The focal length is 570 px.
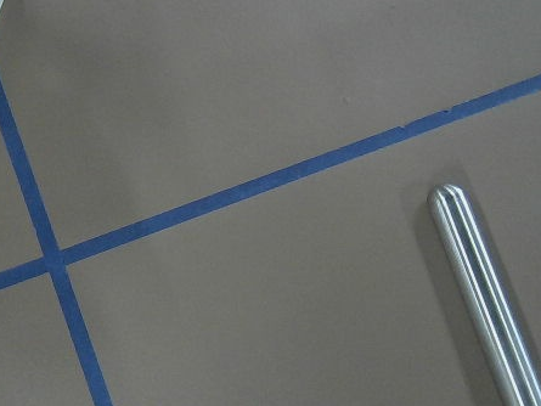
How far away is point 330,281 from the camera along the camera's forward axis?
356 millimetres

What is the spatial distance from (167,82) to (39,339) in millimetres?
175

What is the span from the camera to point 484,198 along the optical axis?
37.0 centimetres

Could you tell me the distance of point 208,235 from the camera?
352 millimetres

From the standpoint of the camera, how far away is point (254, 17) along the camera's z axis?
365 mm

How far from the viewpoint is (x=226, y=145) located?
0.357 meters

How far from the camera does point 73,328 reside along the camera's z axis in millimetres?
340

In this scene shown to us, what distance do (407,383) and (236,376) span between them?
0.350 feet

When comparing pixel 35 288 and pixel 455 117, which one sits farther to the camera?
pixel 455 117

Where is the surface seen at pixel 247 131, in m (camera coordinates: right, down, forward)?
(-0.015, -0.045, 0.359)

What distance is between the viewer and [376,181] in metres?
0.364

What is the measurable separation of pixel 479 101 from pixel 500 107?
1.4cm

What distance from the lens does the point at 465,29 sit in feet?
1.241

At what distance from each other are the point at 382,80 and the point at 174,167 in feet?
0.480

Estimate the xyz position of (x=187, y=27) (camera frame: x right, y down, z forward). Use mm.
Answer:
(-53, -113, 361)

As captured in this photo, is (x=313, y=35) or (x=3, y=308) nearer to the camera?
(x=3, y=308)

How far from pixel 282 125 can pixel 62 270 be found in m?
0.163

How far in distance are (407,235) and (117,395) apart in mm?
204

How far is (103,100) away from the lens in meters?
0.352

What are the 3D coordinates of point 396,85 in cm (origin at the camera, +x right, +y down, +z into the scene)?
(8.3, -7.7, 37.1)
